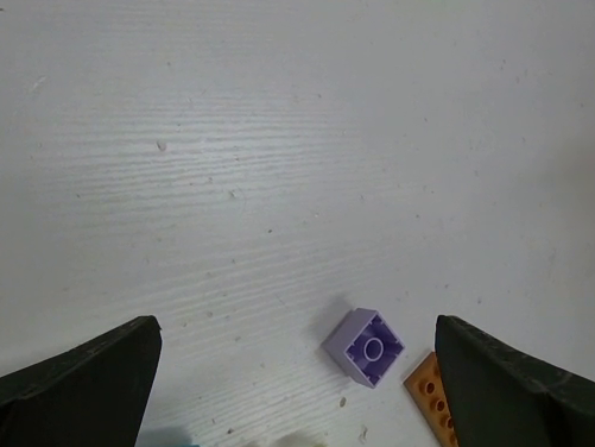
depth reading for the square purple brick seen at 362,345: 25.6 centimeters
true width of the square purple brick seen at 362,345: 3.6 centimeters
